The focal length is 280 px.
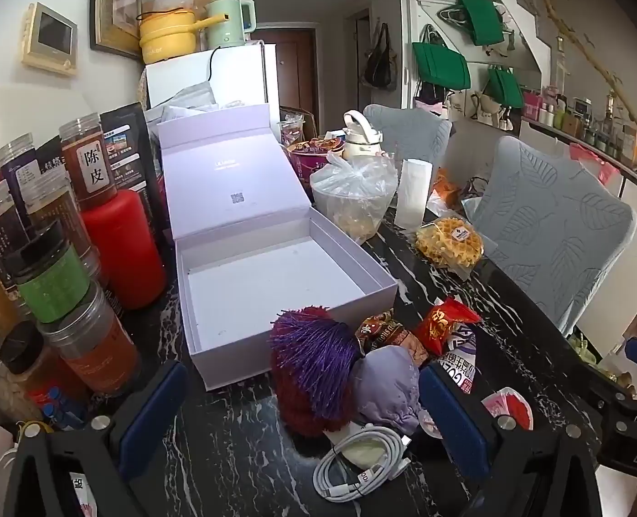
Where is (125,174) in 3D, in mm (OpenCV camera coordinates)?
(-297, -139, 347)

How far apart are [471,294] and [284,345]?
0.302 m

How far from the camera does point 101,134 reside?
0.795 ft

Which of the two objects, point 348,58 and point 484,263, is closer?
point 484,263

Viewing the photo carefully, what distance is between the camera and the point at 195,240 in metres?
0.386

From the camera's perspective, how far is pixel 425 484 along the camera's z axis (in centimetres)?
16.4

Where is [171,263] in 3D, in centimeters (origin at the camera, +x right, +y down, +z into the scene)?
(-24.4, 0.6, 42.1)

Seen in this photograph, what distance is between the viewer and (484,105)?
6.142 feet

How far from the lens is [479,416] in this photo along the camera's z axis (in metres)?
0.065

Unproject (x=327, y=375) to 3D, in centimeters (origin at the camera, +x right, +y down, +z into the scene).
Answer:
(0.7, 7.9, 17.9)

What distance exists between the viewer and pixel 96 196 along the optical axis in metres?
0.256

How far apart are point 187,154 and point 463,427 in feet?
1.776

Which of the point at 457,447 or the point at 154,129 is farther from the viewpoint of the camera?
the point at 154,129

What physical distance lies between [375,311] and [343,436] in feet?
0.458

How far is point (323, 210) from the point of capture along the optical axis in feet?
1.498

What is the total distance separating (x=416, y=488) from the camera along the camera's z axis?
0.530ft

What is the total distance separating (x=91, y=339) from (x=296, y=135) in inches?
33.63

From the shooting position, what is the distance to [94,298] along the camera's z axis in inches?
7.70

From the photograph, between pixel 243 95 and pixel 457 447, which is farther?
pixel 243 95

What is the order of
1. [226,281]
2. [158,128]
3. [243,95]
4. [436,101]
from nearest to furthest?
[226,281]
[158,128]
[243,95]
[436,101]

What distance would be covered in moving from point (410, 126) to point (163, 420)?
37.48 inches

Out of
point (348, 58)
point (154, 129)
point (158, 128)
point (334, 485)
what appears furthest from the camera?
point (348, 58)

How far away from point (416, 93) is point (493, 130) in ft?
2.367
